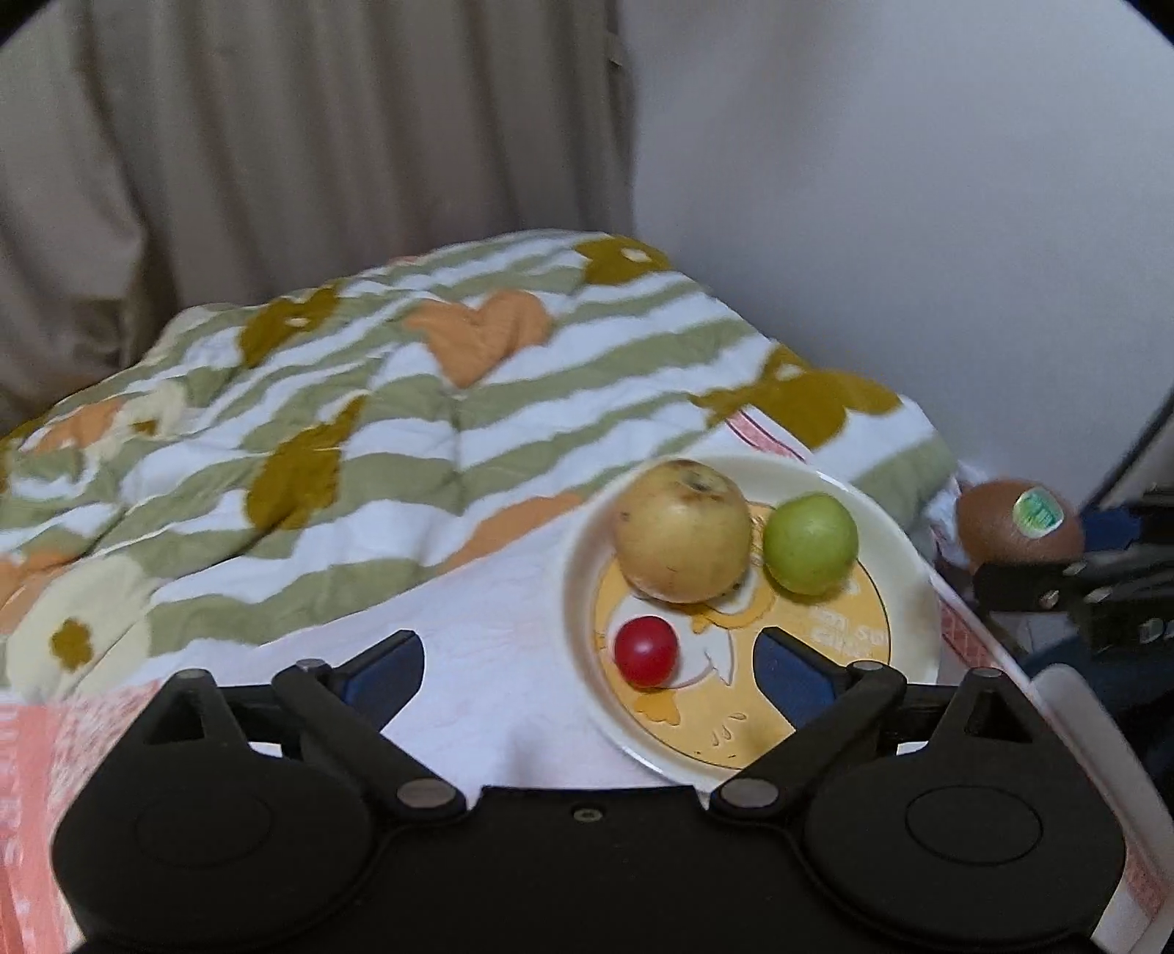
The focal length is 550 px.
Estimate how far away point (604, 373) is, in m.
0.737
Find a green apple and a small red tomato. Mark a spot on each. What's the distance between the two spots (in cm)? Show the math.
Green apple: pixel (808, 538), depth ≈ 25.5 cm
Small red tomato: pixel (646, 641), depth ≈ 24.3 cm
Difference in the image plane ≈ 9.4 cm
Depth difference = 25.5 - 24.3 = 1.2 cm
Straight-line distance = √(difference in the image plane² + depth difference²) = √(9.4² + 1.2²) = 9.5 cm
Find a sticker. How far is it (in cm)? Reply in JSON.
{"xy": [1037, 511], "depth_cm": 15.2}
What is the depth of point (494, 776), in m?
0.229
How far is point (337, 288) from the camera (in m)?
0.946
